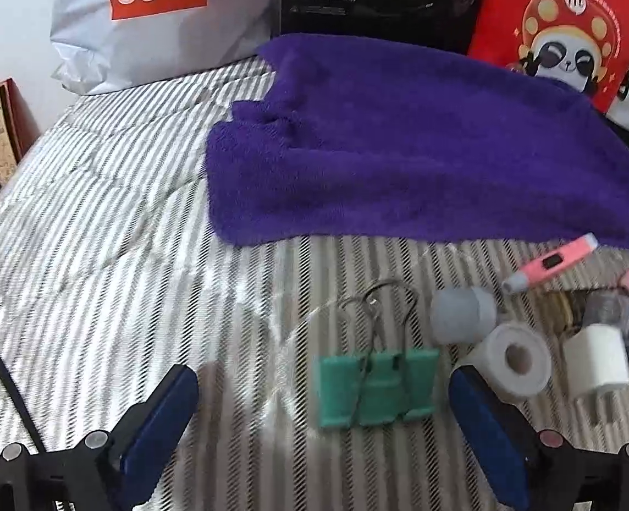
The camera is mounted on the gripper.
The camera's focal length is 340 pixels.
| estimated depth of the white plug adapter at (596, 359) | 10.1 cm. |
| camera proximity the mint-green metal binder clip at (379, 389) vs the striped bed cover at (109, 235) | The mint-green metal binder clip. |
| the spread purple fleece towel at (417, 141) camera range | 21.3 cm. |
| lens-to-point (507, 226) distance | 15.7 cm. |
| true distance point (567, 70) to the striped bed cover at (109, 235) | 47.4 cm. |
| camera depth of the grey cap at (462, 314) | 12.1 cm. |
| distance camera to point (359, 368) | 10.7 cm. |
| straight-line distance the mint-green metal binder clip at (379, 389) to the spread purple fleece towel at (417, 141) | 16.9 cm. |
